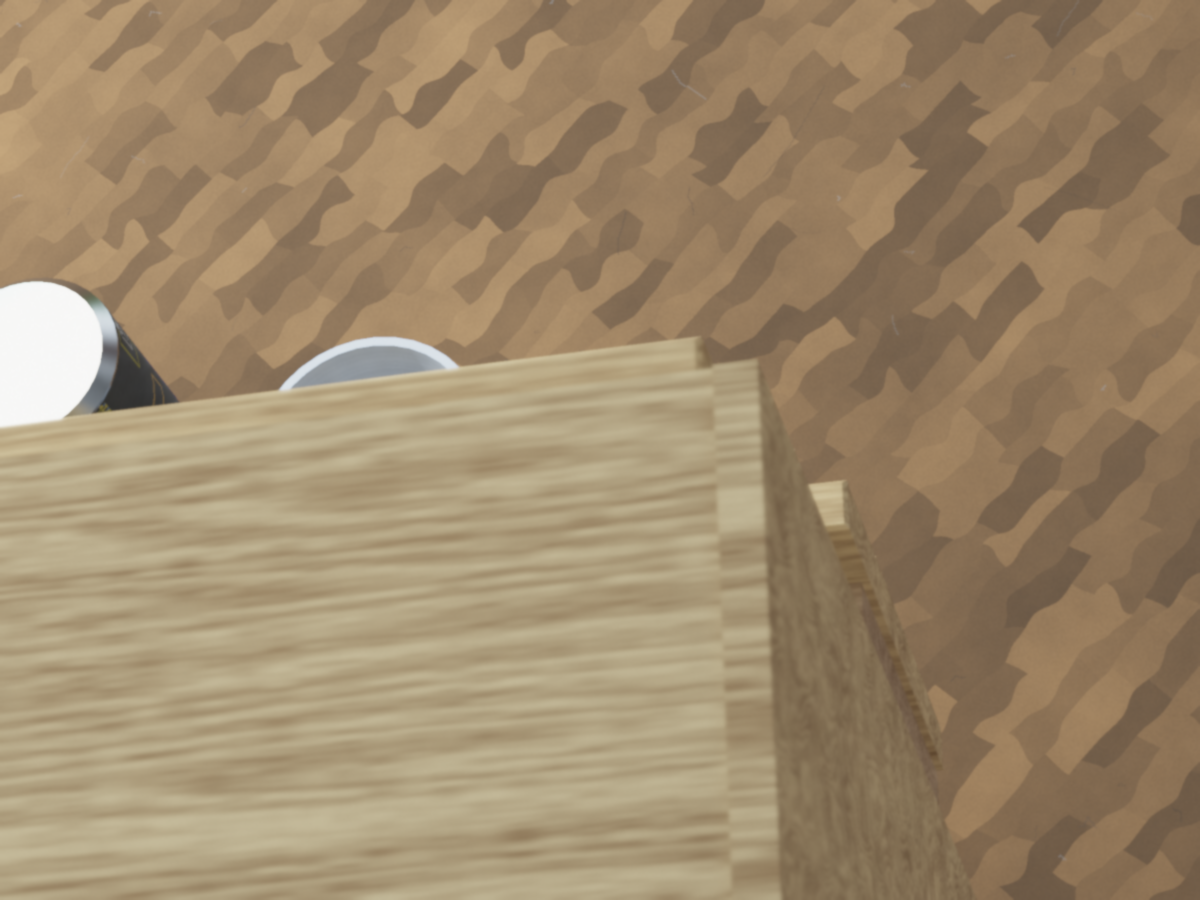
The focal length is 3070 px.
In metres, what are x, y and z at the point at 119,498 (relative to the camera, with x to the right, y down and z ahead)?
(-0.081, 0.008, 0.515)

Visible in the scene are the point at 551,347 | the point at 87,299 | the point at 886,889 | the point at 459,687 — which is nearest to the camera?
the point at 459,687

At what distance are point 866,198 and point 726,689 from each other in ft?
2.125

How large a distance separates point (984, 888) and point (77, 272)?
1.402 feet

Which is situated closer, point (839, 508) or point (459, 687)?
point (459, 687)

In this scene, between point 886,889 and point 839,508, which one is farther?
point 839,508

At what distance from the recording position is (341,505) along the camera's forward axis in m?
0.504

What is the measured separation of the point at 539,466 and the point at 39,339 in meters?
0.543

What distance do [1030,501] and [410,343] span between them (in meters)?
0.216

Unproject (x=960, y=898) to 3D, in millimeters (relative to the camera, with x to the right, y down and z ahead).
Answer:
(83, 104, 709)

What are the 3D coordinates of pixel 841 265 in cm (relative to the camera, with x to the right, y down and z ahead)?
(8.6, -6.6, 109.4)

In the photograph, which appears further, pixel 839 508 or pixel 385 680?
pixel 839 508

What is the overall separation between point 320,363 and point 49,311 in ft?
0.298

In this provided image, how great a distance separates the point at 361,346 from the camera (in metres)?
1.024

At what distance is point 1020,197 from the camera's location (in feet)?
3.574

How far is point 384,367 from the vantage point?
1.033m

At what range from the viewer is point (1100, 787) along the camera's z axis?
98.8 cm

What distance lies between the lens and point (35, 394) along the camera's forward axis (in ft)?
3.288

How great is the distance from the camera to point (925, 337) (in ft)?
3.523

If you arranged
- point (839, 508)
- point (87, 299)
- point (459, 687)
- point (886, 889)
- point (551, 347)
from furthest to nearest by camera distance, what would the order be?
point (551, 347) > point (87, 299) > point (839, 508) > point (886, 889) > point (459, 687)

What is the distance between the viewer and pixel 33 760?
497 mm

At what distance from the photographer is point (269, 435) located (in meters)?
0.514
